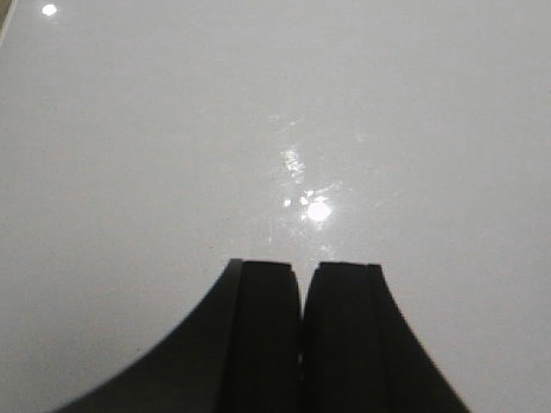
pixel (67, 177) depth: 55 cm
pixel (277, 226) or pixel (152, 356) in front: pixel (152, 356)
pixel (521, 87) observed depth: 52 cm
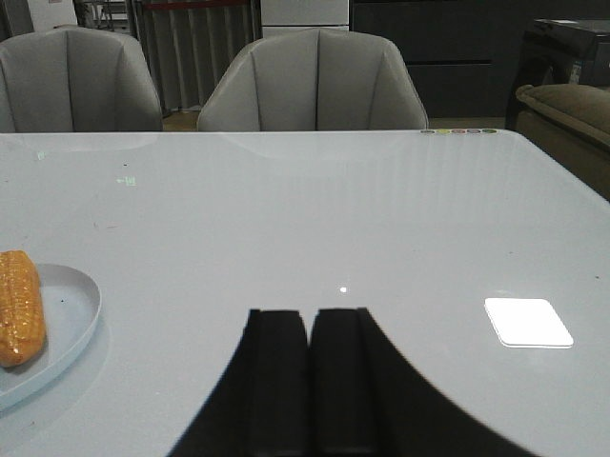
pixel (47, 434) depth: 30 cm
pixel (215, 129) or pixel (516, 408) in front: pixel (516, 408)
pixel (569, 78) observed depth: 169 cm
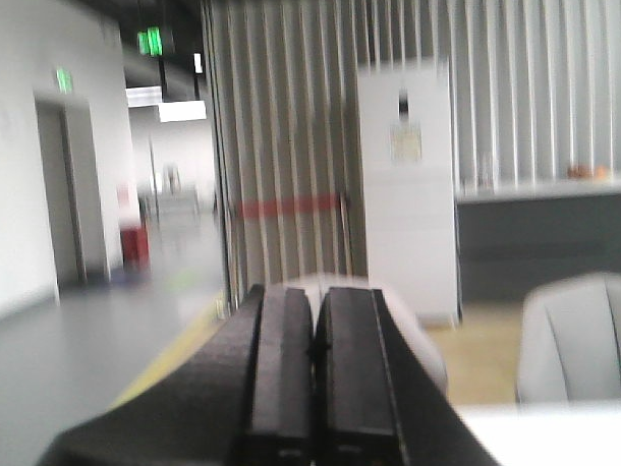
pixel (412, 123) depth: 323 cm
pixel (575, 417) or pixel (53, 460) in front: pixel (53, 460)
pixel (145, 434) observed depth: 7 cm
